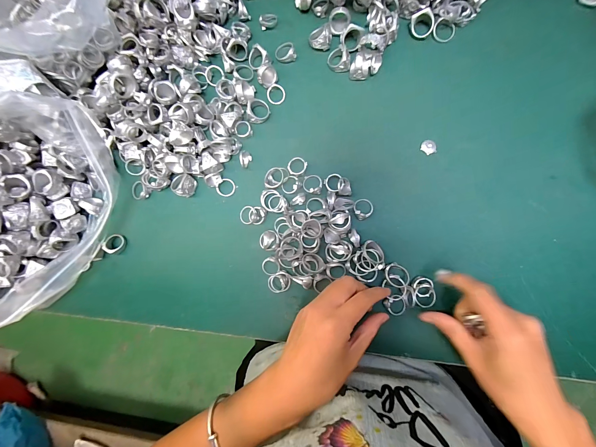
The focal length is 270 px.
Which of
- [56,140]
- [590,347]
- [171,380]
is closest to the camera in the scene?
[590,347]

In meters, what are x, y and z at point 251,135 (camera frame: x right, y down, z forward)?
(-0.057, -0.107, 0.324)

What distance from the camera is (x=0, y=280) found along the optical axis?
1.039ft

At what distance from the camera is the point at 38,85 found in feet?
0.949

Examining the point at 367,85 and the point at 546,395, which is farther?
the point at 367,85

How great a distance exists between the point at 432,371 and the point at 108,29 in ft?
1.797

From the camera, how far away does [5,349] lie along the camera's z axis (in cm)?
106.3

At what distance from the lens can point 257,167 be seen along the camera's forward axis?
32.2 cm

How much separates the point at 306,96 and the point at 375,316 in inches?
10.21

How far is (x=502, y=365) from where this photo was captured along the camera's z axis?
0.689 feet

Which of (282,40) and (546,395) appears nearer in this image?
(546,395)

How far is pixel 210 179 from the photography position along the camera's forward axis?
0.319m

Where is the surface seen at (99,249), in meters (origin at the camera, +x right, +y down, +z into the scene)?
(-0.241, 0.032, 0.324)

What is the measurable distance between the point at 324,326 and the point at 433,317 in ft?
0.375

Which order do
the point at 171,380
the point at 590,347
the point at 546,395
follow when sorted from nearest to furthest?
the point at 546,395 < the point at 590,347 < the point at 171,380

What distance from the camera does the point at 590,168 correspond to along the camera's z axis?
0.278 m

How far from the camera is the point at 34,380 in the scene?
1054 millimetres

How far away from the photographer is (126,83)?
30.9 centimetres

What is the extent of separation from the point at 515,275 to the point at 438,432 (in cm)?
18.0

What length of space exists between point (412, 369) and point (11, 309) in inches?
17.59

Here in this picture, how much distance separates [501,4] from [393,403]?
442mm

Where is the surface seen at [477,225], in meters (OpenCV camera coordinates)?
(0.193, 0.002, 0.285)

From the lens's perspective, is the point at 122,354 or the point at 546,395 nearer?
the point at 546,395
